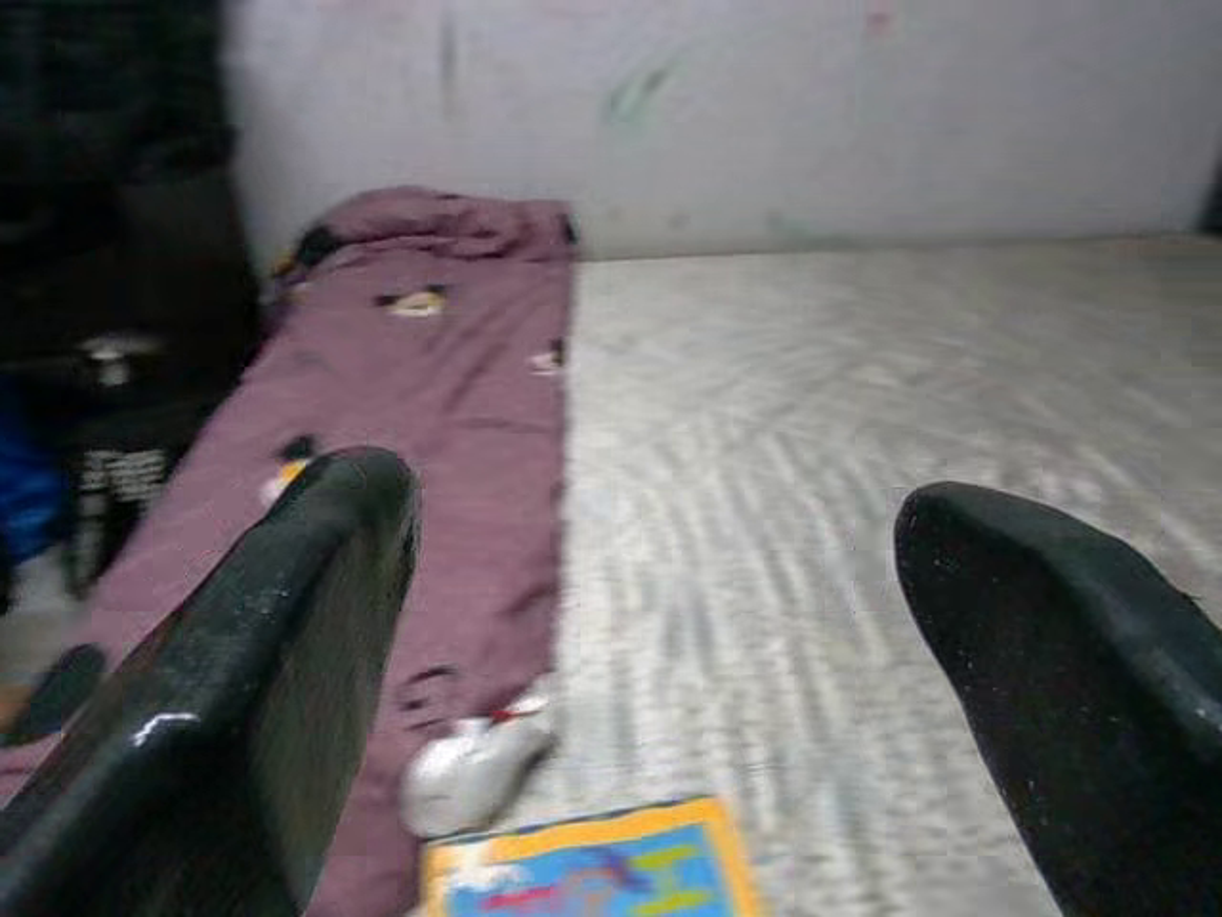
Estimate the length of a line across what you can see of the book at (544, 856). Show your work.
Physical size ≈ 18.9 cm
Opposite edges: (424, 856), (743, 856)
Apparent size = 743 - 424 = 319 px
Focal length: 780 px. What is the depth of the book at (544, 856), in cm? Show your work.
Depth = focal length · physical size / apparent size = 780 · 18.9 / 319 = 46.2 cm
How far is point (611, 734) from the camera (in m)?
0.54
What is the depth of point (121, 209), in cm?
100.4
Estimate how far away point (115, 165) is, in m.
0.95
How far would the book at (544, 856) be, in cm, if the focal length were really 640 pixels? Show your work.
Depth = focal length · physical size / apparent size = 640 · 18.9 / 319 = 37.9 cm
